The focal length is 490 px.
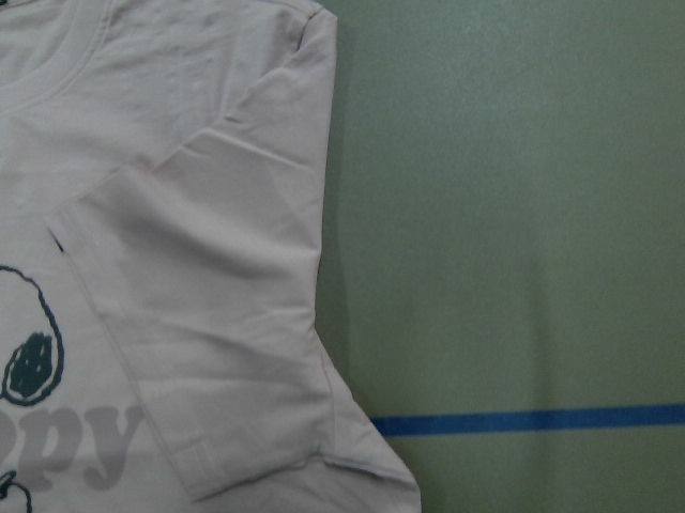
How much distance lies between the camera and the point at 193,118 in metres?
0.276

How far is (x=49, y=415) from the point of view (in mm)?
267

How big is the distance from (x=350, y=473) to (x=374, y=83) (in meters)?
0.203

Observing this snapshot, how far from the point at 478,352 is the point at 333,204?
0.107 m

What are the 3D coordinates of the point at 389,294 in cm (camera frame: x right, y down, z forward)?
(2.3, 2.0, 25.6)

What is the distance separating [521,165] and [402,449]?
0.157 m

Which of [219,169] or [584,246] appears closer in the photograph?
[584,246]

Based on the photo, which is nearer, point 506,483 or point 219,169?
point 506,483

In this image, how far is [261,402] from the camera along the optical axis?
0.820 ft

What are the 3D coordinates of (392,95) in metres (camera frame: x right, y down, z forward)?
(0.026, -0.086, 0.266)

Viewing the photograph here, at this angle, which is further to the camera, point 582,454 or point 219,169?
point 219,169

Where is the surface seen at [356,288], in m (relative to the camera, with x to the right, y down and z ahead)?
(0.007, 0.017, 0.258)

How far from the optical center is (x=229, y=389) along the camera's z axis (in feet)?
0.831

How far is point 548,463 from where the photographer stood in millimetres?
239

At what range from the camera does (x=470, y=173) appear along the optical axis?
0.257 metres

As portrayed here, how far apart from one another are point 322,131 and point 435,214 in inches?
2.92

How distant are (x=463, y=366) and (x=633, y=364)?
8.0 centimetres

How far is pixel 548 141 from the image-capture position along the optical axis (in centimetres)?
25.5

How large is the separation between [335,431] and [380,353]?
4.4 centimetres

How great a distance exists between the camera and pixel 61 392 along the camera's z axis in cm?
26.8

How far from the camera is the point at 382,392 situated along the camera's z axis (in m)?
0.251
